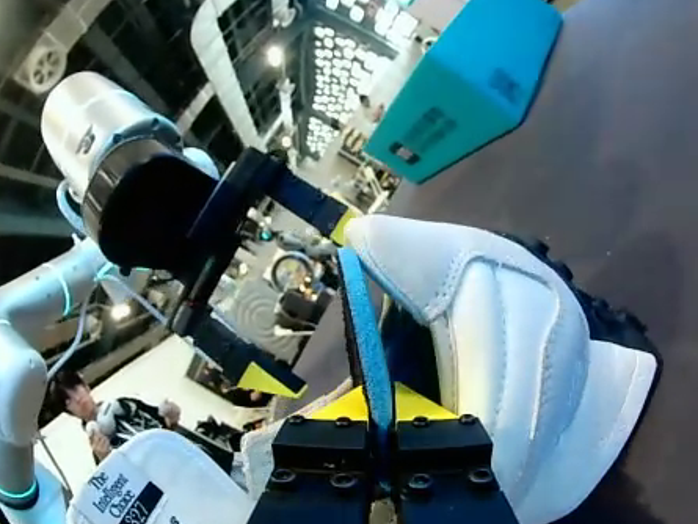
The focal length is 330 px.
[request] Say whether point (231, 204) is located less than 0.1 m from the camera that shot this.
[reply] no
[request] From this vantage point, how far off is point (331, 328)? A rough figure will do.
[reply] 0.7 m
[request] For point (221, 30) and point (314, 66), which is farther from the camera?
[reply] point (314, 66)
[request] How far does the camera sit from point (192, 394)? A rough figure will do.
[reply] 4.1 m
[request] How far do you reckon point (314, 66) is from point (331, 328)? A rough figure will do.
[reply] 7.1 m
